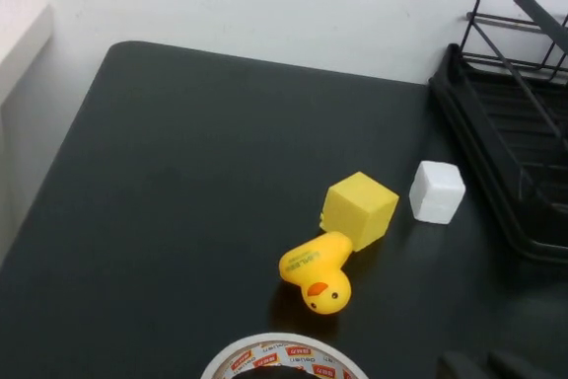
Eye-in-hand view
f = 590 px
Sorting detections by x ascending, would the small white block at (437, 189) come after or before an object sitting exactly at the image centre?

after

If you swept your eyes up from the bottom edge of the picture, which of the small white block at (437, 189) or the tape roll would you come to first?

the tape roll

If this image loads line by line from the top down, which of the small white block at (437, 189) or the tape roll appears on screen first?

the small white block

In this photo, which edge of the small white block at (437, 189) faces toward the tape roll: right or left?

left

